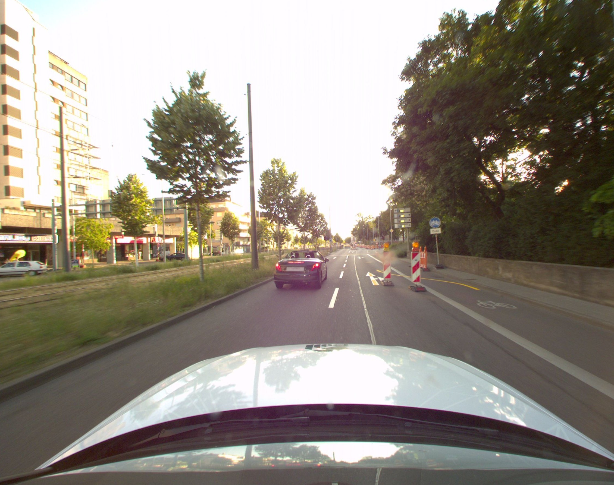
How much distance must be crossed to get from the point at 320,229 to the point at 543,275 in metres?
31.4

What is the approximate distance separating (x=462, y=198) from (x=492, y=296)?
339 inches

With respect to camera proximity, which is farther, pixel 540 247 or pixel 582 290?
pixel 540 247

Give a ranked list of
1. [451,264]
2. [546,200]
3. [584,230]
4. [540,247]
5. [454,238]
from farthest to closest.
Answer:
[454,238] → [451,264] → [540,247] → [546,200] → [584,230]

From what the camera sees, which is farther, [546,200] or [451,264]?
[451,264]

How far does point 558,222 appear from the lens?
28.6 feet

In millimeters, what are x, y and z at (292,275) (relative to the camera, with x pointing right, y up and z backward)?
(-481, -1116, -9052)

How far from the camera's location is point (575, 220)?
7.61 meters

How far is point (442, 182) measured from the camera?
35.8 ft

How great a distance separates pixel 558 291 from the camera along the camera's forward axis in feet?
21.6

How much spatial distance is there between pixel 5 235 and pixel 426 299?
43.1m

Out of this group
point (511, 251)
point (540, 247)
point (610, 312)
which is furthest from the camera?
point (511, 251)

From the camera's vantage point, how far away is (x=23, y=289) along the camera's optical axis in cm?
1136

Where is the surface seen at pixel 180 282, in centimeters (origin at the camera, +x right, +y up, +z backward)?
(-399, -126, -860)

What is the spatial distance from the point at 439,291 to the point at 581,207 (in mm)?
4365

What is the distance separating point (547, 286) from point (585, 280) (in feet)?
4.27

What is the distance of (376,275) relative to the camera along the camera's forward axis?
12.9 m

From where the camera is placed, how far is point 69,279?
1468 cm

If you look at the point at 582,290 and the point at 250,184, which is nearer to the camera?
the point at 582,290

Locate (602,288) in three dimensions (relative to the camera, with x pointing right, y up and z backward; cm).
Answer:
(646, -100, -535)

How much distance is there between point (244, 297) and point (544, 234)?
10697 millimetres

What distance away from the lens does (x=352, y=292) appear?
331 inches

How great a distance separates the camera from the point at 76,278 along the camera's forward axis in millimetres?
14986
